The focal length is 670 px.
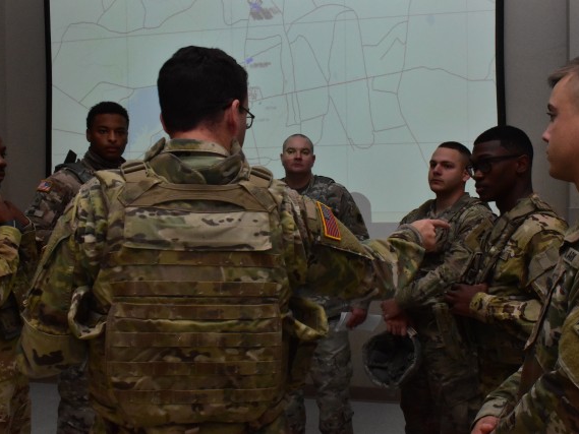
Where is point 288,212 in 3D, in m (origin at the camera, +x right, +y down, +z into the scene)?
(0.00, -0.01, 1.50)

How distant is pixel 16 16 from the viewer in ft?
15.3

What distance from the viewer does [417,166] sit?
156 inches

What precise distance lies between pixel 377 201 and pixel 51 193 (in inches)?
73.6

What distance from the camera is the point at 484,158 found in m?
2.57

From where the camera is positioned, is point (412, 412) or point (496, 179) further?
point (412, 412)

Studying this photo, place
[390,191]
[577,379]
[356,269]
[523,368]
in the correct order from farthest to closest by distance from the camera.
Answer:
[390,191]
[356,269]
[523,368]
[577,379]

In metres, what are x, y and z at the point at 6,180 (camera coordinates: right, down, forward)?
(-1.96, -0.25, 4.65)

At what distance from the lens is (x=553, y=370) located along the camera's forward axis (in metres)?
1.13

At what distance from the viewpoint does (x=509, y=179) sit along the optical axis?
255 cm

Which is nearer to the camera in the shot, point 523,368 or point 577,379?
point 577,379

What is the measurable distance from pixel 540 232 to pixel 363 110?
6.44ft

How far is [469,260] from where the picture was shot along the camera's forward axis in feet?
8.45

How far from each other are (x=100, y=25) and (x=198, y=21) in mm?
724

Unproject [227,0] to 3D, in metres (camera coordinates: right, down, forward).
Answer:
(-0.39, -1.38, 4.27)

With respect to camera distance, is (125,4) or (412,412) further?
(125,4)

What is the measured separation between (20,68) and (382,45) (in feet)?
8.27

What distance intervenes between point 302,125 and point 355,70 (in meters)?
0.46

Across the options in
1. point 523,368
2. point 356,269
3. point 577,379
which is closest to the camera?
point 577,379

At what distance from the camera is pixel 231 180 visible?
1.50 metres

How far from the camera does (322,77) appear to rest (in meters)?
4.12

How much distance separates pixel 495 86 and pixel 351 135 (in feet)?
2.85

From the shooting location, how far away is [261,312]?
4.70ft
